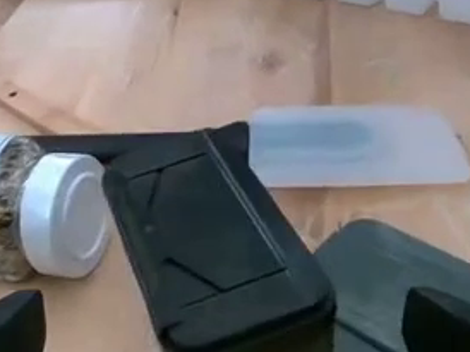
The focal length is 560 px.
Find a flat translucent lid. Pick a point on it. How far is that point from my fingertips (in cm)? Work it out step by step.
Where the fingertips would meet: at (230, 325), depth ≈ 10.9 cm
Flat translucent lid: at (357, 150), depth ≈ 22.7 cm
Ahead = object depth - fingertip depth = 22.7 - 10.9 = 11.8 cm
Right of the fingertips ≈ 6.3 cm
Down from the fingertips ≈ -5.1 cm
Straight-line distance = sqrt(ahead^2 + right^2 + down^2) = sqrt(11.8^2 + 6.3^2 + (-5.1)^2) = 14.3 cm
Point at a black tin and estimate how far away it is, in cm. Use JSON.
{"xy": [220, 323], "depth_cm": 9.5}
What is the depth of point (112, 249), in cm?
21.9
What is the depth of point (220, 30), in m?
0.33
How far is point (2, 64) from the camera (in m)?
0.35
